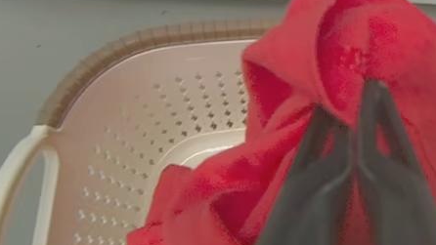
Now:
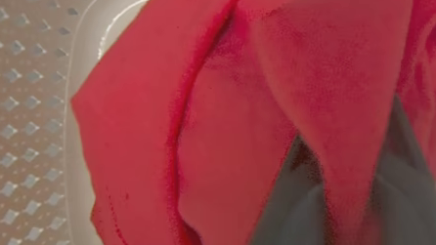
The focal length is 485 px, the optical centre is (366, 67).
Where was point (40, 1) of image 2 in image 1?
[138, 153]
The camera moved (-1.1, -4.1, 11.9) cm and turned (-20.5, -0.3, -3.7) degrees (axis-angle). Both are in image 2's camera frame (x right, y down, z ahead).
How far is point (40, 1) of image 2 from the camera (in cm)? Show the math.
Same point in image 1: (138, 153)
Lens distortion: small
Corrected for the turn = (138, 153) rotated by (20.5, 0.3, 3.7) degrees = (140, -37)
Shift in x = 140 - 40 = 100 px
Pixels from centre = 140 - 366 = -226 px
Depth = (focal length · move right - pixels from centre · move ahead) / shift = (485 · (-1.1) - (-226) · 11.9) / 100 = (-533.5 - (-2689.4)) / 100 = 2155.9 / 100 = 21.6 cm
